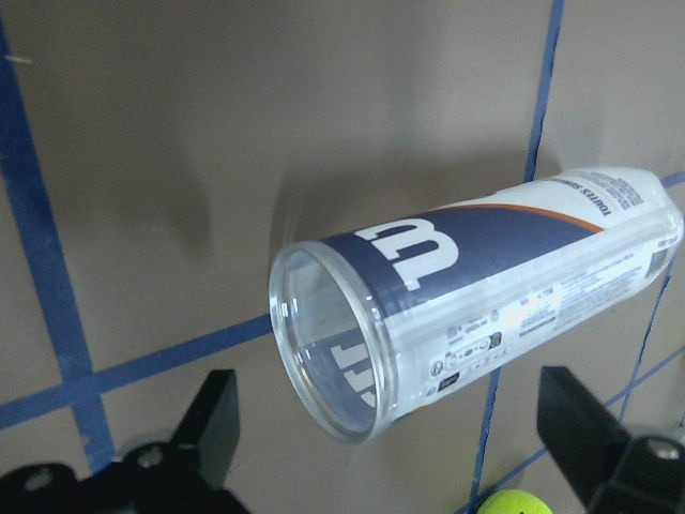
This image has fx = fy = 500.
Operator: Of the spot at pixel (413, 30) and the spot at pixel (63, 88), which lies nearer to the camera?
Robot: The spot at pixel (63, 88) sits closer.
